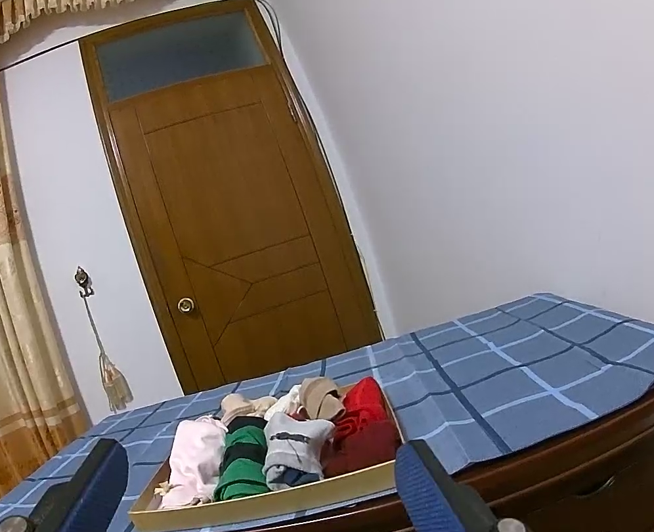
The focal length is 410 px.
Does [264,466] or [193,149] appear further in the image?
[193,149]

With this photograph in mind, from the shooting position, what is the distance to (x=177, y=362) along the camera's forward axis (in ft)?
4.994

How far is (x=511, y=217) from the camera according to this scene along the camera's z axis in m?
0.937

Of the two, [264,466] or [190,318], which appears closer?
[264,466]

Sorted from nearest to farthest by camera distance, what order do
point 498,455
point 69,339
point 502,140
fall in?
1. point 498,455
2. point 502,140
3. point 69,339

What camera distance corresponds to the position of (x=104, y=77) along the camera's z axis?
1.503 metres

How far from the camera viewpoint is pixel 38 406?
3.865 ft

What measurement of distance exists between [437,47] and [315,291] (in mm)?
1109

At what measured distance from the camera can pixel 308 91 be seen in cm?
178.7

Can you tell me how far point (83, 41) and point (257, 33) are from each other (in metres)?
0.839

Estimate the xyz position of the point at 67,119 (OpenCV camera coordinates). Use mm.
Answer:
(-1089, -706, 1436)

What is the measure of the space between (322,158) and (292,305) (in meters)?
0.671

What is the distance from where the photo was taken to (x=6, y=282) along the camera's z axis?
3.883 feet

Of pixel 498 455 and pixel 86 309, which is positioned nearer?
pixel 498 455

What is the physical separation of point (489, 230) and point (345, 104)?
83.7cm

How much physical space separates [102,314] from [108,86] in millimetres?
1037

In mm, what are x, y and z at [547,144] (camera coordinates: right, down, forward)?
(480, -276, 751)

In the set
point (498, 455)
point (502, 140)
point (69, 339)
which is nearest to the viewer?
point (498, 455)

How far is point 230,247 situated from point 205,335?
376 mm

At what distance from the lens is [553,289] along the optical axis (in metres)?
0.856

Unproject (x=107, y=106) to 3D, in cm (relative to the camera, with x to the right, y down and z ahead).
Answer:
(-91.5, -74.9, 149.4)

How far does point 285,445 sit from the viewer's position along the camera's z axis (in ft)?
1.180

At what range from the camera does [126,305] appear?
4.835 feet
